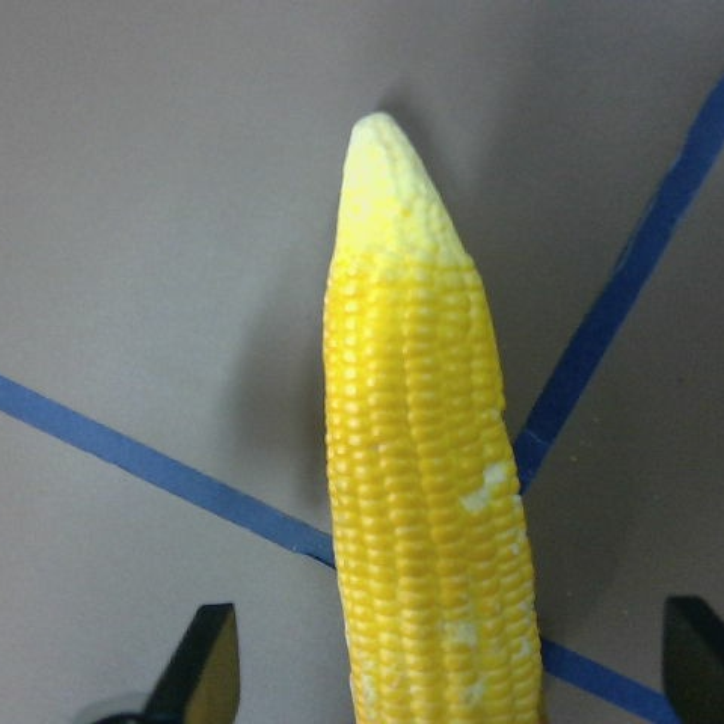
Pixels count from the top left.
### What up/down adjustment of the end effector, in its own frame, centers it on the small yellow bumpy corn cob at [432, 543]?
up by 0.7 inches

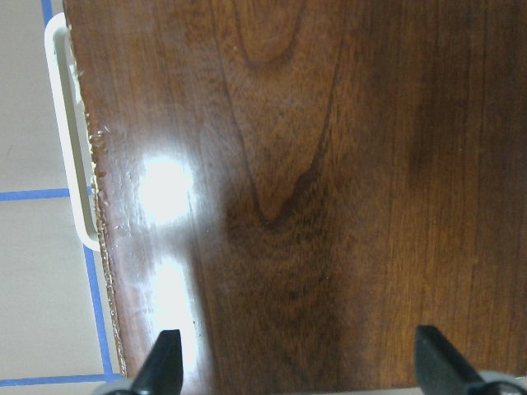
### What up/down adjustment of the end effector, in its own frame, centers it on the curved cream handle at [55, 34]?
up by 6.1 inches

